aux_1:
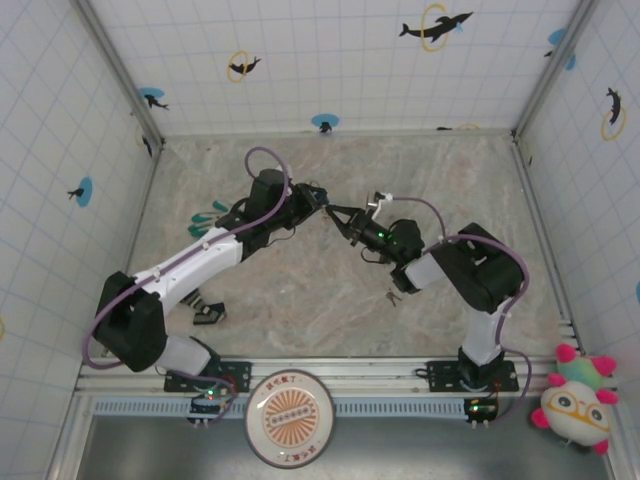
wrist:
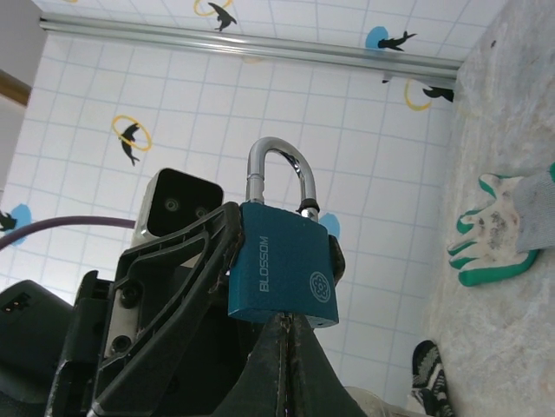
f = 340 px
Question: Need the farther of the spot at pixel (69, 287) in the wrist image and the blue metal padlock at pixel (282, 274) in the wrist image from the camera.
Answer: The spot at pixel (69, 287) in the wrist image.

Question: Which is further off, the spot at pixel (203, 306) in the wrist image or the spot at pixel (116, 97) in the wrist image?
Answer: The spot at pixel (116, 97) in the wrist image.

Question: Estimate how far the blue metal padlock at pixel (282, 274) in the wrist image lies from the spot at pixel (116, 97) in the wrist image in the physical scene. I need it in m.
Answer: Around 0.834 meters.

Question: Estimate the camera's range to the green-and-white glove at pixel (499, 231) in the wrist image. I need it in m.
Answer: Around 0.355 meters.

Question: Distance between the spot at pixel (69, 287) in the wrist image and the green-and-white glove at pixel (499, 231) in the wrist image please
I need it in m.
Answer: Around 0.814 meters.

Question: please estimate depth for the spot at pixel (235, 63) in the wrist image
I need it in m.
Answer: Around 0.762 meters.

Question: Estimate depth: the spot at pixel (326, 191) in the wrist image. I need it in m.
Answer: Around 0.704 meters.

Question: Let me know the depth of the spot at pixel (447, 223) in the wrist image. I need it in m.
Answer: Around 0.557 meters.

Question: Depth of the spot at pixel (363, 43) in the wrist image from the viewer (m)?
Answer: Around 0.684 meters.

